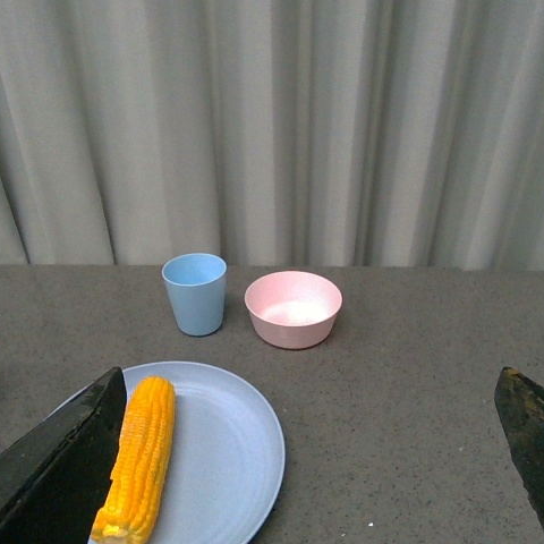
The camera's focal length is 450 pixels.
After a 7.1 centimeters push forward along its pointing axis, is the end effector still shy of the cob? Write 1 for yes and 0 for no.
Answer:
1
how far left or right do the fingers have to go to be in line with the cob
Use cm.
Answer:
10.5 centimeters left
